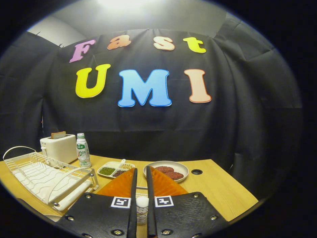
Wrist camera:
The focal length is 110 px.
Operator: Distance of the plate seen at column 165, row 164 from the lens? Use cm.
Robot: 50.2 centimeters
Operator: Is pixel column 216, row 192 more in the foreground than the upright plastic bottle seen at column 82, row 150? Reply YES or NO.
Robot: YES
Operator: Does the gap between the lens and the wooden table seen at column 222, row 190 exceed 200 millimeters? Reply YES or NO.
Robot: YES
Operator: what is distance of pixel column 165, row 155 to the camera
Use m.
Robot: 0.686 meters
